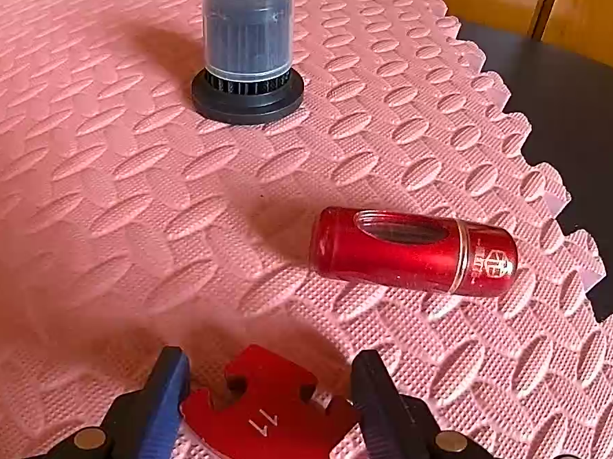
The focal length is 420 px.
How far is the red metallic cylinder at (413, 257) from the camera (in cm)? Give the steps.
Actual size ≈ 2.4 cm
Edge pixels: (410, 288), (419, 215)
Apparent size = √((419 - 410)² + (288 - 215)²) = 74 px
Distance from the camera = focal length · actual size / apparent size = 420 · 2.4 / 74 = 13.6 cm
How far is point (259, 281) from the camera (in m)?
0.147
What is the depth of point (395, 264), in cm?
12.8
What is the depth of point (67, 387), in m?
0.120
